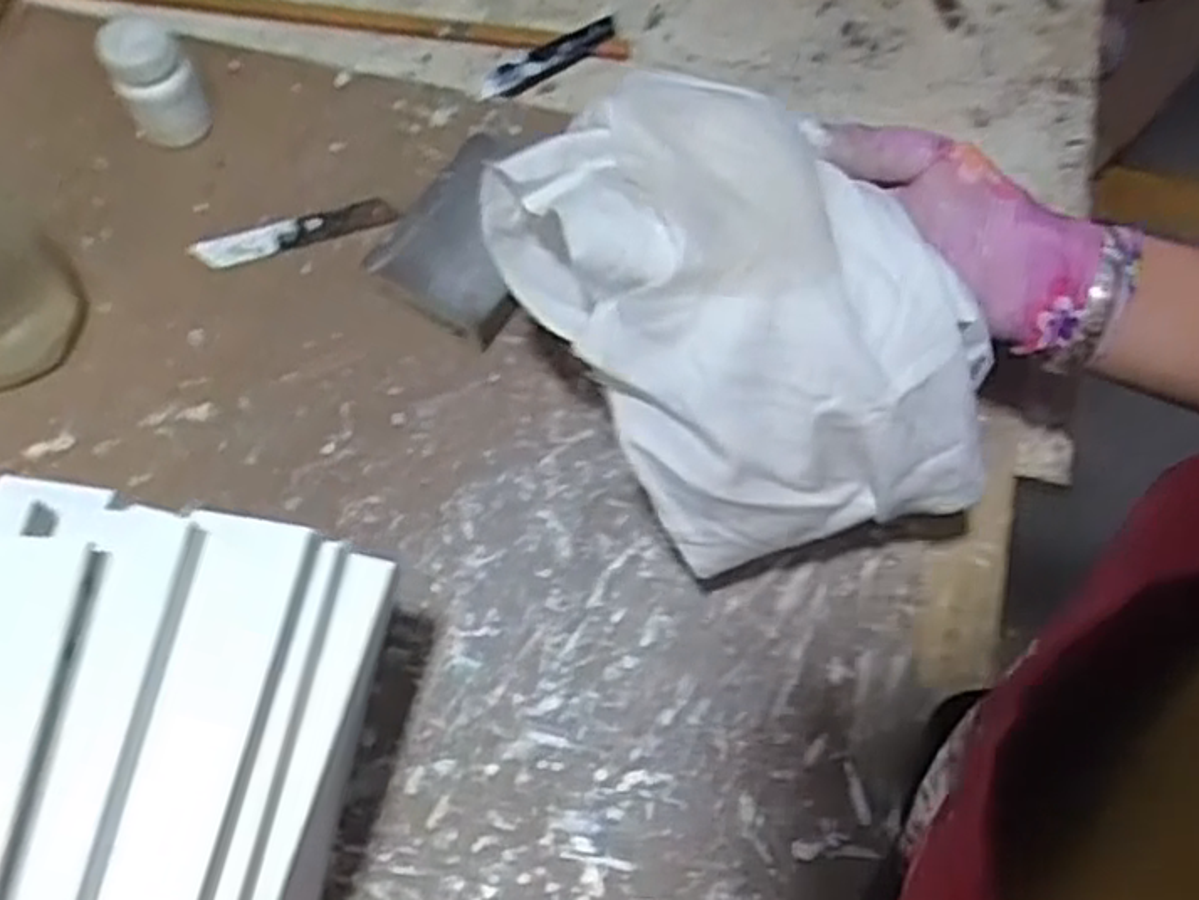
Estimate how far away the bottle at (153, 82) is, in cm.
55.5
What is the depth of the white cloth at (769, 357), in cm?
43.3
